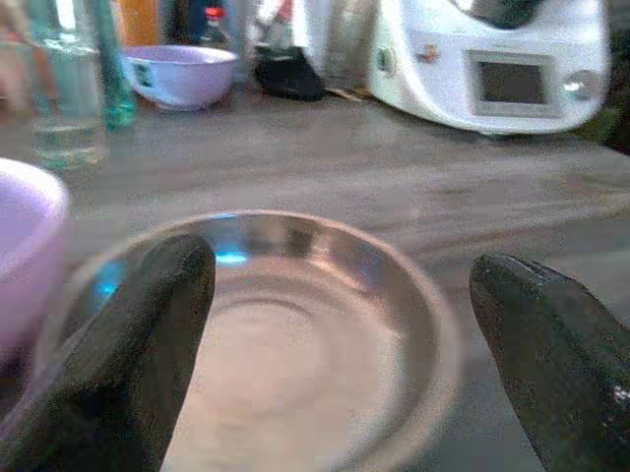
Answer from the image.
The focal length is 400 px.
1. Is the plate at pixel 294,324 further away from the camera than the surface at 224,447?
yes
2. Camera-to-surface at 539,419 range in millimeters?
73 millimeters
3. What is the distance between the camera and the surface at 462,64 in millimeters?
469 millimeters
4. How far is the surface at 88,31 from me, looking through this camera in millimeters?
320 millimeters
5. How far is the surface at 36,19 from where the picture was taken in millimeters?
304 millimeters
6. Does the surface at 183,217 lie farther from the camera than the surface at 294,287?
yes
